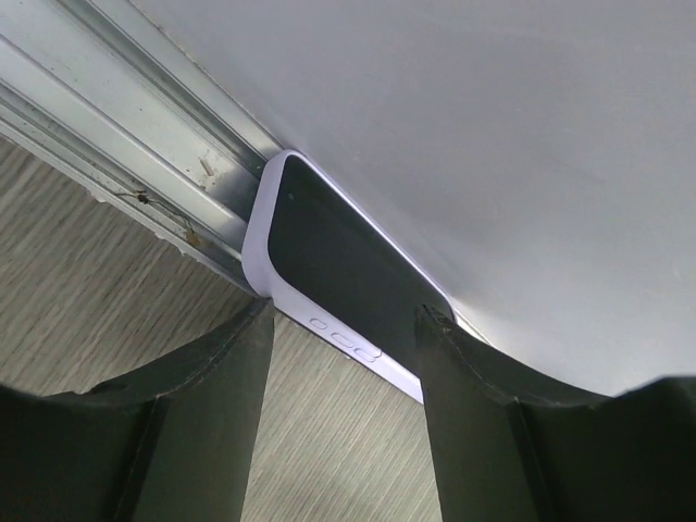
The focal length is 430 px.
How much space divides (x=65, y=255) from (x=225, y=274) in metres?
0.048

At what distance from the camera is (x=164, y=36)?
0.519ft

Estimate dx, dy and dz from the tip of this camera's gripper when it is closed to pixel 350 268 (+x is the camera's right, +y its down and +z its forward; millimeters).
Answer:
(3, -15, 35)

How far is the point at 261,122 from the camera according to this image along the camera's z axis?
0.595 ft

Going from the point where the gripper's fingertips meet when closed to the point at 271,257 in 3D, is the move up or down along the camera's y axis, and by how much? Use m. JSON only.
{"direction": "up", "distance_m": 0.019}

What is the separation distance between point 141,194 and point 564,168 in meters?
0.125

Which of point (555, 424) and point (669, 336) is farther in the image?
point (669, 336)

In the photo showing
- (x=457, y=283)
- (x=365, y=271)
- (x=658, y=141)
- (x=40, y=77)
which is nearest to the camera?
(x=658, y=141)

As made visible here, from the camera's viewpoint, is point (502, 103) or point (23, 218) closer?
point (502, 103)

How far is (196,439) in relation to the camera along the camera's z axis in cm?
7.4

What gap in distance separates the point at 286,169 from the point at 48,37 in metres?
0.087

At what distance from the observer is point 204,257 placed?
0.475 ft

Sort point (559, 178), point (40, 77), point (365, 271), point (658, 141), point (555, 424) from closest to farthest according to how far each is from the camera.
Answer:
point (555, 424)
point (658, 141)
point (559, 178)
point (40, 77)
point (365, 271)

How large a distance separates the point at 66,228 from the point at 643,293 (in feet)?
0.540

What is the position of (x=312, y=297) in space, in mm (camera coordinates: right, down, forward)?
(-14, 14, 158)

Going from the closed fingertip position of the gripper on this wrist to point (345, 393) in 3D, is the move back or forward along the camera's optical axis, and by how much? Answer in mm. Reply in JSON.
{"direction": "forward", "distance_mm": 36}

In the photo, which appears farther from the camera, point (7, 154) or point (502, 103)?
point (7, 154)

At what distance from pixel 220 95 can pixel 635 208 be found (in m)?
0.152

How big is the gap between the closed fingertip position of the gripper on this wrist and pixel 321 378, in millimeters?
43

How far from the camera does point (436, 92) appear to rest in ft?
0.316

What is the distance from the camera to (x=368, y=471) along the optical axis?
204 millimetres

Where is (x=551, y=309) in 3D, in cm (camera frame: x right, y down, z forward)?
(8.4, 2.0, 17.6)

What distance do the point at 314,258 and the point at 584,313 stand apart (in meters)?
0.105

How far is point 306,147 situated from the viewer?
0.177 m

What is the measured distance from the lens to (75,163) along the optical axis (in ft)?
0.408

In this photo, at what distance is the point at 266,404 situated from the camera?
166mm

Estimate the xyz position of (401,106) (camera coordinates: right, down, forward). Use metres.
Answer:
(0.013, -0.040, 0.109)
